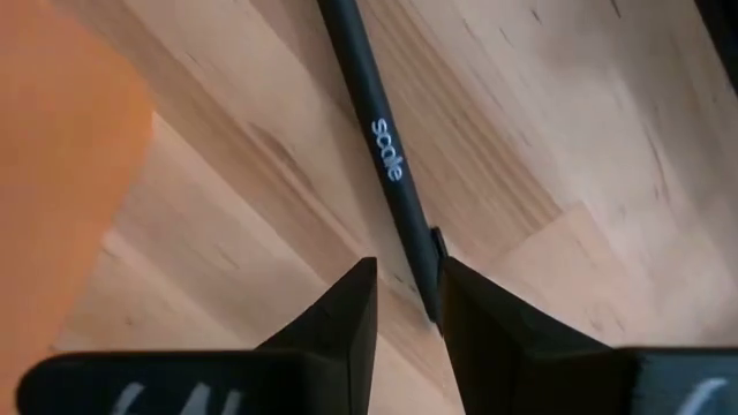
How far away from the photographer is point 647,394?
0.117ft

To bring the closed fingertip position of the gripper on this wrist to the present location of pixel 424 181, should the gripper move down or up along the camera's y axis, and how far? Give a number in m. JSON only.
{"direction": "up", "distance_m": 0.027}

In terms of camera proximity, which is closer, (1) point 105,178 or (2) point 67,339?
(1) point 105,178

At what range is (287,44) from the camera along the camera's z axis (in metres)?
0.110

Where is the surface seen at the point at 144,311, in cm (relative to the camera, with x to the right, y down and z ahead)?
(-8.9, 4.0, 14.2)

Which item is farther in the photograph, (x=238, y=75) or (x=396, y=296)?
(x=396, y=296)

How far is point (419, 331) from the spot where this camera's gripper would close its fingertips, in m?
0.051

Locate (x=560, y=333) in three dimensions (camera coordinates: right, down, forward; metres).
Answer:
(0.031, 0.021, 0.063)

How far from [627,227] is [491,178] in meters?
0.056

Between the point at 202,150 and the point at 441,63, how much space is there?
0.081 m

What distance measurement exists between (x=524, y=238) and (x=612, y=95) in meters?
0.055

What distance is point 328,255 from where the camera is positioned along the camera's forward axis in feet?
0.445

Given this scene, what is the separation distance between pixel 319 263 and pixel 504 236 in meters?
0.068

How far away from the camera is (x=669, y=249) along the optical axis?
0.455 feet

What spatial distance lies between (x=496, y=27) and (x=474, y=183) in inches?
1.92

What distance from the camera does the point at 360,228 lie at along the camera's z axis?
132mm

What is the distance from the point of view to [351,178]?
125 millimetres

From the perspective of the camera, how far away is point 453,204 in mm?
130

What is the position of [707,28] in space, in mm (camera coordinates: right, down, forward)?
(99, -54, 111)

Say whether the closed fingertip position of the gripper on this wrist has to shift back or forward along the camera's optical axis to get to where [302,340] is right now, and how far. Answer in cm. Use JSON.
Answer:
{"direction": "back", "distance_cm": 4.9}

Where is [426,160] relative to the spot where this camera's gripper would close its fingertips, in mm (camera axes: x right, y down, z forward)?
(6, -34, 15)

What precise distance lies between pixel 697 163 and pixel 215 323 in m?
0.184

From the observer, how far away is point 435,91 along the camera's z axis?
116 mm

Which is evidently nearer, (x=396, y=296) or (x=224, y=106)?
(x=224, y=106)

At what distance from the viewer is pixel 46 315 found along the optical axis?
142 millimetres
